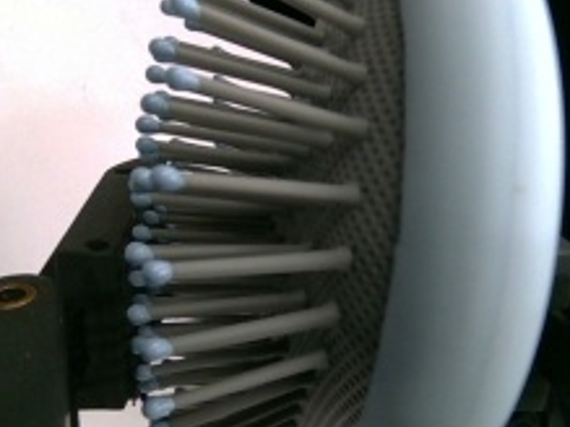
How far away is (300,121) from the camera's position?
3.12 inches

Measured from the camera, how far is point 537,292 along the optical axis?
6.3 centimetres

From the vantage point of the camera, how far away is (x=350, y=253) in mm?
78

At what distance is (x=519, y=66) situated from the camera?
62 millimetres

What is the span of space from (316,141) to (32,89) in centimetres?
26.6

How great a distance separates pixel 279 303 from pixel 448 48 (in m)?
0.04

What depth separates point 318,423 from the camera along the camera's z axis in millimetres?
82

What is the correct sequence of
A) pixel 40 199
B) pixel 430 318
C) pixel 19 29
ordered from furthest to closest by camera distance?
pixel 19 29 > pixel 40 199 > pixel 430 318

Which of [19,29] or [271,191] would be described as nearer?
[271,191]

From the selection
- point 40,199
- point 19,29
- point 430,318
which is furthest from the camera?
point 19,29

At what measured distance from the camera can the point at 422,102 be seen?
0.07 meters

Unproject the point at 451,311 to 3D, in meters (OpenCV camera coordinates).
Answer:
(0.018, 0.011, 0.063)

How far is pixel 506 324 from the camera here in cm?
6.3

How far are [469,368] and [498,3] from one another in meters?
0.04

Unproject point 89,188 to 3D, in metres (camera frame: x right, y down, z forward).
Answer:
(-0.105, -0.013, 0.297)

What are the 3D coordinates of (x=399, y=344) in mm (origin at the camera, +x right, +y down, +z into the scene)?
(13, 15, 67)

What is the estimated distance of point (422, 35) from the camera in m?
0.07

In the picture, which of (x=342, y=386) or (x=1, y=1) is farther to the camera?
(x=1, y=1)

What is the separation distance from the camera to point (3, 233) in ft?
0.82

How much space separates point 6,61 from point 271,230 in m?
0.27

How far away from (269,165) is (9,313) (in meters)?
0.04

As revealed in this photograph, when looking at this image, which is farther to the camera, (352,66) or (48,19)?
(48,19)

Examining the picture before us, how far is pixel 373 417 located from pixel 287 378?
17mm
